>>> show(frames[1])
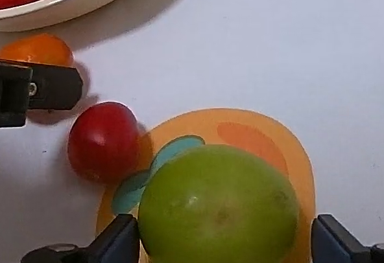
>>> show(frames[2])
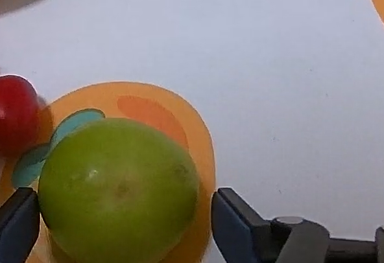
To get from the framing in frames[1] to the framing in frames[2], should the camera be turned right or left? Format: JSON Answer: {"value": "right"}
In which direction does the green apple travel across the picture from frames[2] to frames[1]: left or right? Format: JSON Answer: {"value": "right"}
